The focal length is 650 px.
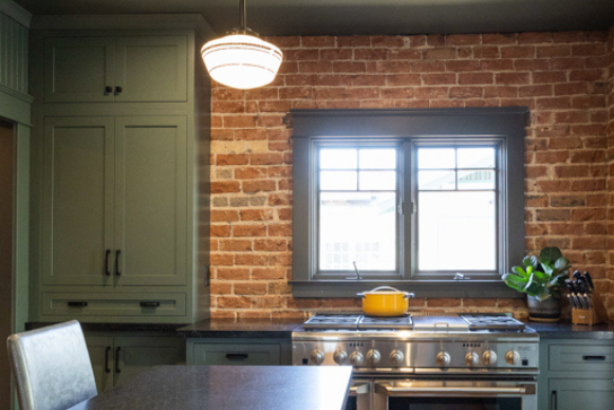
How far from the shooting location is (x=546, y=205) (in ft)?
12.5

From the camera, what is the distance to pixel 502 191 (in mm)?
3896

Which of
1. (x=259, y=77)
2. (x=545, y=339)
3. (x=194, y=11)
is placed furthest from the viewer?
(x=194, y=11)

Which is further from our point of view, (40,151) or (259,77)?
(40,151)

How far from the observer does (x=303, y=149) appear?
401cm

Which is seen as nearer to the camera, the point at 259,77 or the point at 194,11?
the point at 259,77

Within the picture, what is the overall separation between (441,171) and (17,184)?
7.95 ft

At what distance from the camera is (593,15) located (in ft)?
12.0

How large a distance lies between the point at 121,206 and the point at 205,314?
0.79 meters

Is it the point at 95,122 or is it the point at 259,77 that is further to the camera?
the point at 95,122

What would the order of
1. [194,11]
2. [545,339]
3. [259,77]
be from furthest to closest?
[194,11], [545,339], [259,77]

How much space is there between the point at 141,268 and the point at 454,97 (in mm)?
2103

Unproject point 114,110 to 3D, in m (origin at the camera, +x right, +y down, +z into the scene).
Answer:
(-1.07, -0.51, 3.76)

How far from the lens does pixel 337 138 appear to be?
4.02 metres

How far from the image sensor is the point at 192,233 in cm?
366

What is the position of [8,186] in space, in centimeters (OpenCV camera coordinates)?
(-161, -9, 364)

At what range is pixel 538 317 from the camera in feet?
11.7

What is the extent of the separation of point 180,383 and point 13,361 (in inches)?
19.3

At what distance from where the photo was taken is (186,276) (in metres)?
3.64

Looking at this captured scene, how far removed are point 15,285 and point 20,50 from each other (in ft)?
4.24

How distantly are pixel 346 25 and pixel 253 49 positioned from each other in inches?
80.2

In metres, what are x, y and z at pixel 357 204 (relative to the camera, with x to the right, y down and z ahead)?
(0.32, 0.01, 4.02)

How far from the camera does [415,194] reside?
397cm
